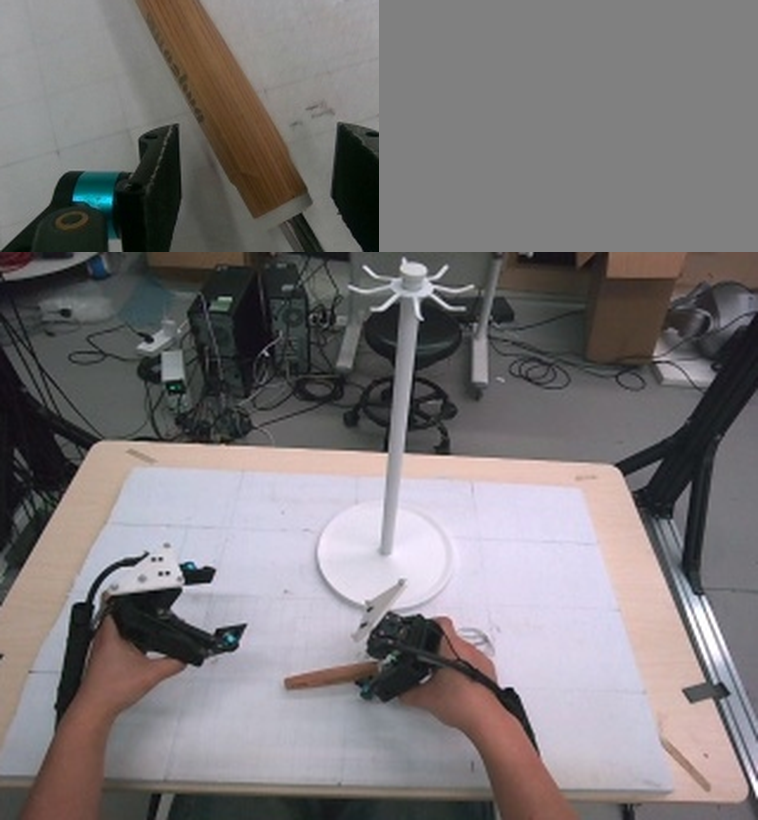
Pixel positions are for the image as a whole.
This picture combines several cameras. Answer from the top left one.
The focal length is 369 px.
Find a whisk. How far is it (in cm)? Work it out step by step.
Position in the image: (217, 88)
Opposite edges: (216, 152), (272, 121)
Apparent size = sqrt((272 - 216)^2 + (152 - 121)^2) = 64 px
Actual size: about 1.8 cm
Depth = focal length * actual size / apparent size = 369 * 1.8 / 64 = 10.4 cm
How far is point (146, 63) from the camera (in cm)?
12.7
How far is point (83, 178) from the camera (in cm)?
7.8
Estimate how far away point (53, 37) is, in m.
0.129
